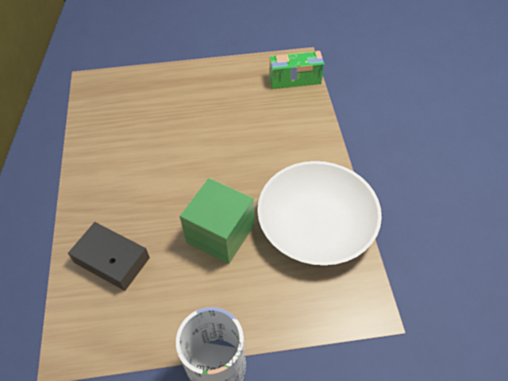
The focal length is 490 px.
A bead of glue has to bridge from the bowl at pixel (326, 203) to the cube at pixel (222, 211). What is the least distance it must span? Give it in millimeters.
around 4 millimeters
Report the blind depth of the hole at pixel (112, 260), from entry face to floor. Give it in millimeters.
around 7 millimeters
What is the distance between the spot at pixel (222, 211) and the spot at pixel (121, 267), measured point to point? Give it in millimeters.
around 115 millimeters
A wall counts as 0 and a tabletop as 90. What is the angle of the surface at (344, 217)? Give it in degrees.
around 88 degrees
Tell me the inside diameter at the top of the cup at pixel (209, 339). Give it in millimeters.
around 48 millimeters
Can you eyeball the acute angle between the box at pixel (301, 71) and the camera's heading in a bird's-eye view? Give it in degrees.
around 83 degrees
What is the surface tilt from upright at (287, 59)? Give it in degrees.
around 90 degrees
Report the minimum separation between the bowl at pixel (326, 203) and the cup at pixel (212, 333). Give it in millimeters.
around 94 millimeters
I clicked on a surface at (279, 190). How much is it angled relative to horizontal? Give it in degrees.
around 46 degrees
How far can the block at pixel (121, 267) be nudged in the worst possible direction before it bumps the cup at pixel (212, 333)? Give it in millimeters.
around 95 millimeters
